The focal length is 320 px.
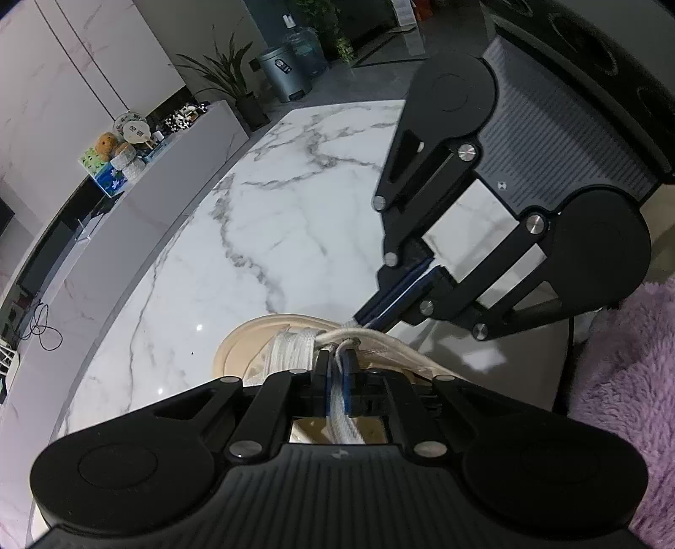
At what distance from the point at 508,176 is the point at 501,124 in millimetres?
21

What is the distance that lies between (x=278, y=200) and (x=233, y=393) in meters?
0.391

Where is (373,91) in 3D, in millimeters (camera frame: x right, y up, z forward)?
(199, 1089, 1557)

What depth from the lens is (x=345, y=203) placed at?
1.272 ft

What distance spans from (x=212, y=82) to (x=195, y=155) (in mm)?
578

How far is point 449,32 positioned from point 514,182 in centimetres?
305.5

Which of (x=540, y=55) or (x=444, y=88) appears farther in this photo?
(x=444, y=88)

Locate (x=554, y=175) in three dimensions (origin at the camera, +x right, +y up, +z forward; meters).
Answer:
(0.077, 0.038, 0.088)

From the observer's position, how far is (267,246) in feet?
1.288

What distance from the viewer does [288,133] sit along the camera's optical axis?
58.0 centimetres

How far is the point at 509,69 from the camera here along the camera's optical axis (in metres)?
0.084

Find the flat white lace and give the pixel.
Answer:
(343, 416)

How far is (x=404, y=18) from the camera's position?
247.3cm

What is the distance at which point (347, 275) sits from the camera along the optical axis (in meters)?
0.321

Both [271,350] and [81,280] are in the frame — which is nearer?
[271,350]

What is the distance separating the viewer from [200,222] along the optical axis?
502mm

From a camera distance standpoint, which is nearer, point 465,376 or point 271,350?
point 271,350

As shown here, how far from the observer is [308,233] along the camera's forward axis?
380 millimetres
